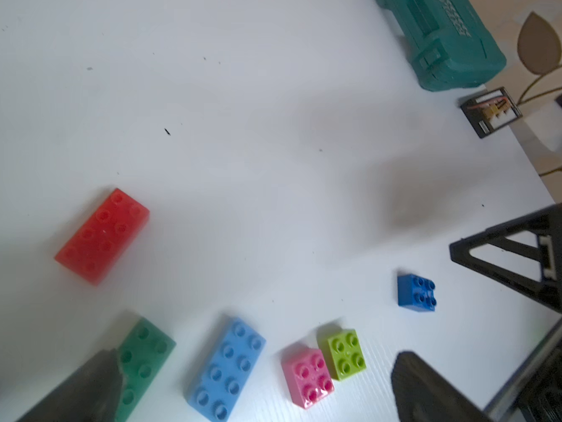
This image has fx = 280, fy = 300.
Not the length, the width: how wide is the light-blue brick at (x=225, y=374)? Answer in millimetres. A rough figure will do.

32 mm

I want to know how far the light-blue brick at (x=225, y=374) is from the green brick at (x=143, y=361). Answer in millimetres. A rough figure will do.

59 mm

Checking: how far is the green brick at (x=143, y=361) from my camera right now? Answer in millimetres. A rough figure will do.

189 mm

